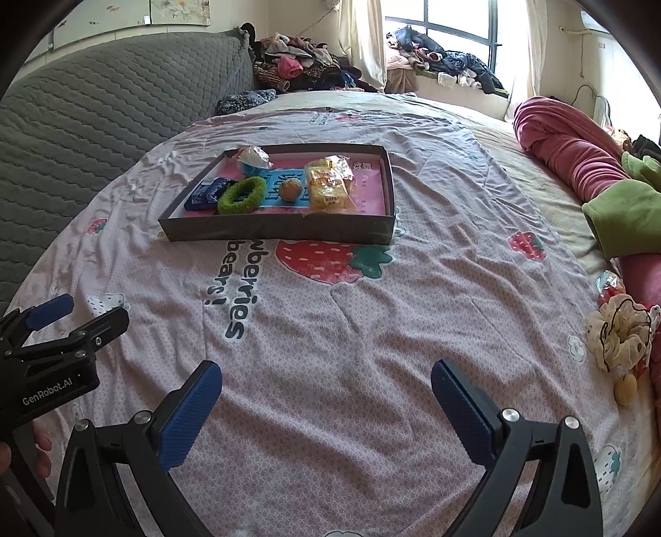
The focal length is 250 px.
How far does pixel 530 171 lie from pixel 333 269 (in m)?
0.642

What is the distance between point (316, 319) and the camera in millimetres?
200

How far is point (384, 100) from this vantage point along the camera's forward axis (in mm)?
986

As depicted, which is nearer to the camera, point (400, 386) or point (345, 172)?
point (400, 386)

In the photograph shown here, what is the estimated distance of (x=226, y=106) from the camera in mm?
944

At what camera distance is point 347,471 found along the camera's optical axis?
0.405ft

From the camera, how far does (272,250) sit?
274 mm

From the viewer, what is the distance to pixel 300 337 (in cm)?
18.9

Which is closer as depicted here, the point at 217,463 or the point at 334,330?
the point at 217,463

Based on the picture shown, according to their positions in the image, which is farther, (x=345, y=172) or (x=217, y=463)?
(x=345, y=172)

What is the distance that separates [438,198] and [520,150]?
2.134 ft

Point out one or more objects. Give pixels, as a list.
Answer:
- pink blanket (570, 153)
- cream scrunchie (618, 333)

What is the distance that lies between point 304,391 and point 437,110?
128.2 cm

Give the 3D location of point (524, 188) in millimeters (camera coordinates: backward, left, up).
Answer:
(-386, -413, 213)

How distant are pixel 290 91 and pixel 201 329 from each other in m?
1.835

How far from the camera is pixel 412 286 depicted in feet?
0.740

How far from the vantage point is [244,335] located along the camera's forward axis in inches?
7.55

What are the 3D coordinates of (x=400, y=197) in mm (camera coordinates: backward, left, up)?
(-336, -103, 131)
